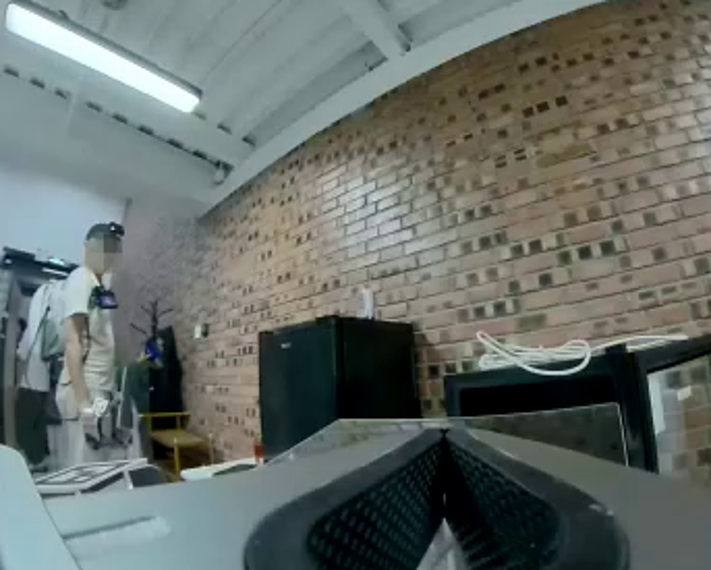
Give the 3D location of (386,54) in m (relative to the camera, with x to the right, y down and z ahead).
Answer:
(0.114, -1.340, 1.587)

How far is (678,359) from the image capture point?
1.149 feet

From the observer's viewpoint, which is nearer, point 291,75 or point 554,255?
point 554,255

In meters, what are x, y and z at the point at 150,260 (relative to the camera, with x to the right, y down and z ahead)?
(-2.780, -0.312, 4.094)

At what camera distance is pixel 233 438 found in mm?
1956

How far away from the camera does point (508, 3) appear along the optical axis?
1242mm

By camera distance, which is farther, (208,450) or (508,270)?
(208,450)

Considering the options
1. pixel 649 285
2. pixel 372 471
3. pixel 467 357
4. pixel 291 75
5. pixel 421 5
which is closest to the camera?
pixel 372 471

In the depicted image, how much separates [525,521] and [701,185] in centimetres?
112.7

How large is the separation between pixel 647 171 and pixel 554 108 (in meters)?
0.426

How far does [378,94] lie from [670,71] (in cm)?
139.8

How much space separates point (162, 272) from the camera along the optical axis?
139.65 inches

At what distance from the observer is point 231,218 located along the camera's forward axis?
2447 millimetres

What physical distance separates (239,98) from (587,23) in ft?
7.499

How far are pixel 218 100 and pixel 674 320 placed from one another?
294.1 centimetres

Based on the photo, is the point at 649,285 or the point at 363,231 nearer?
the point at 649,285

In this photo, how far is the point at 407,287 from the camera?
120.9 centimetres

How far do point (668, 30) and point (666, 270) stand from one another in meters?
1.011

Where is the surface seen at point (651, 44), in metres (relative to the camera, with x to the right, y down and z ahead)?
(1.041, -0.936, 0.642)

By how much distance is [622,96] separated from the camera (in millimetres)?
723

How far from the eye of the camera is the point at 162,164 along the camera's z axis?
8.568 feet

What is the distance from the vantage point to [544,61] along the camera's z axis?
0.948 meters

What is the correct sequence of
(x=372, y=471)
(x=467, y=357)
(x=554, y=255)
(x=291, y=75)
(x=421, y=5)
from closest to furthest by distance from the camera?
(x=372, y=471) < (x=554, y=255) < (x=467, y=357) < (x=421, y=5) < (x=291, y=75)
